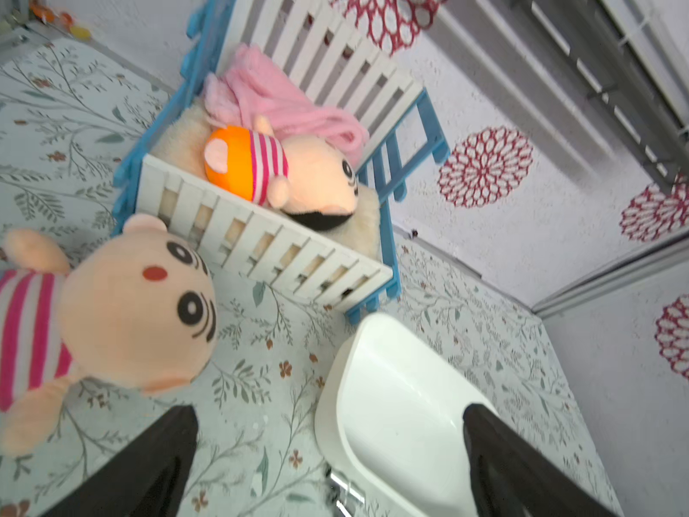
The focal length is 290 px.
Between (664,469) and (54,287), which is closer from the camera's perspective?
(54,287)

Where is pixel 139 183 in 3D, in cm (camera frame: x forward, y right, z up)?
(24.2, -17.5, 6.0)

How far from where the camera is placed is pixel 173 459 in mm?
70

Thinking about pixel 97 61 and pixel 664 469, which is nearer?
pixel 97 61

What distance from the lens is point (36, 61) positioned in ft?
1.09

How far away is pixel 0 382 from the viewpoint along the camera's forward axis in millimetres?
150

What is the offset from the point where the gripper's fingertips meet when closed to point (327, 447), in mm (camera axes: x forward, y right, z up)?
(173, -13, -114)

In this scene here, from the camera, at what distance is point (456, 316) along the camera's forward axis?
55.1 cm

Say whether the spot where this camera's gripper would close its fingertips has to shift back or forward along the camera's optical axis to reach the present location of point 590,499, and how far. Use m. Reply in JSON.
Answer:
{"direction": "back", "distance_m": 0.037}

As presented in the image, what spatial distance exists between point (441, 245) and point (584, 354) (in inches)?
18.60

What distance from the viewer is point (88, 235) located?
271mm

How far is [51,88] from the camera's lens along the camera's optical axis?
0.33m

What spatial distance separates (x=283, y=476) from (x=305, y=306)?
0.17 meters

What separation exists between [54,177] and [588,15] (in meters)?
0.55

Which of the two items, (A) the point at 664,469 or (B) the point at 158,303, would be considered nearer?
(B) the point at 158,303

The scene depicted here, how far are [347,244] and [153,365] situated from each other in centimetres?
22.9

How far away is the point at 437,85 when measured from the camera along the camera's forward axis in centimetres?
46.4

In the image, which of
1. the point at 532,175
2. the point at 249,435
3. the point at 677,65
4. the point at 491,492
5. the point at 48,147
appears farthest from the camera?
the point at 532,175

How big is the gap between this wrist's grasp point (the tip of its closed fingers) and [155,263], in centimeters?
16.4

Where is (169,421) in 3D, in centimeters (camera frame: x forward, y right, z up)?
(7.4, -4.5, -3.9)

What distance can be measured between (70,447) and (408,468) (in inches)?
12.31

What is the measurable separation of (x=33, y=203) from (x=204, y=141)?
0.16m

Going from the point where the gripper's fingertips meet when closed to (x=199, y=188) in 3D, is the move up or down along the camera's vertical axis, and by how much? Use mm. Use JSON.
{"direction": "up", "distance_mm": 106}

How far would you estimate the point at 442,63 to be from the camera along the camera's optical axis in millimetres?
442

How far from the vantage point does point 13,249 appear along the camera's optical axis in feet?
0.59

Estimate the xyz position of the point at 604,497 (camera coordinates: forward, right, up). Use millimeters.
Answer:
(530, 460, -396)

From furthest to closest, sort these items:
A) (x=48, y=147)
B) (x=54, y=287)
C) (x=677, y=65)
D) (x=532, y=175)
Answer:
(x=532, y=175) → (x=677, y=65) → (x=48, y=147) → (x=54, y=287)
